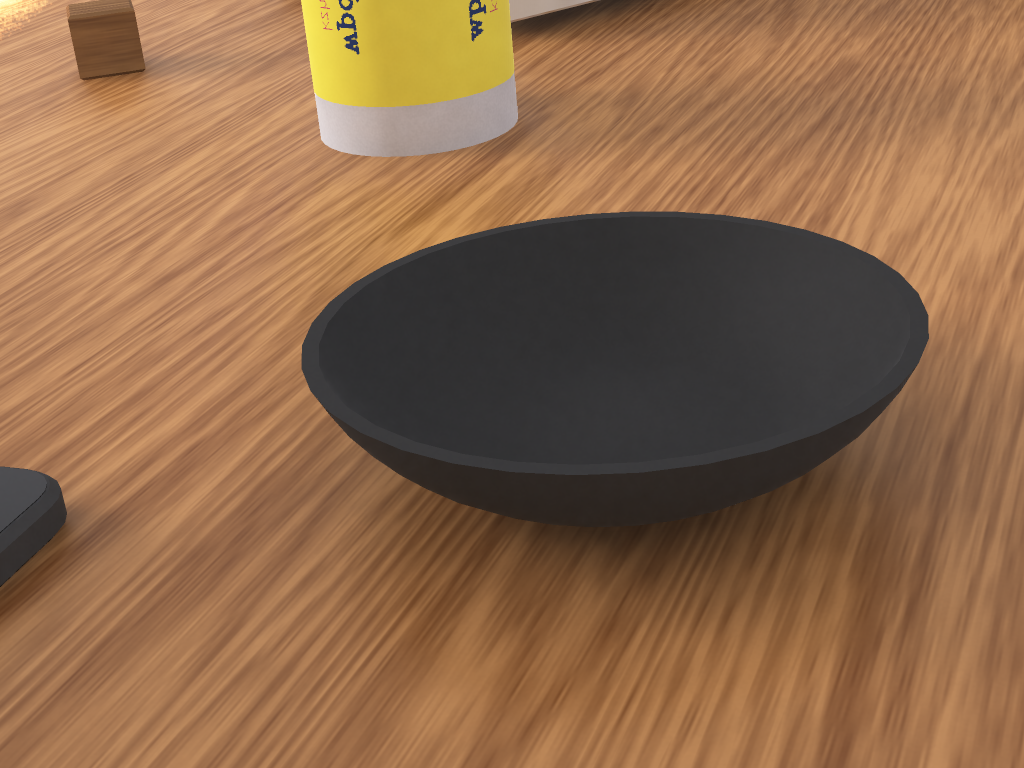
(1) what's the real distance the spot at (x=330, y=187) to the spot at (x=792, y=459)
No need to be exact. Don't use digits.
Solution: Twenty-three centimetres
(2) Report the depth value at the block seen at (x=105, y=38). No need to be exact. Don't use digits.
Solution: Fifty-five centimetres
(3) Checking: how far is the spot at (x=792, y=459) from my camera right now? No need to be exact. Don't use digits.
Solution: Twenty-two centimetres
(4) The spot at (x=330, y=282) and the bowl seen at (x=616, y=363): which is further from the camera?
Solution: The spot at (x=330, y=282)
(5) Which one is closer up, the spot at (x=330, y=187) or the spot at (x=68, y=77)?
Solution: The spot at (x=330, y=187)
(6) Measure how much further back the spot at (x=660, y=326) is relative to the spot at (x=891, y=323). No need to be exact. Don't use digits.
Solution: Four centimetres
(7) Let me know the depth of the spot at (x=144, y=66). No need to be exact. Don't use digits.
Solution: Fifty-five centimetres
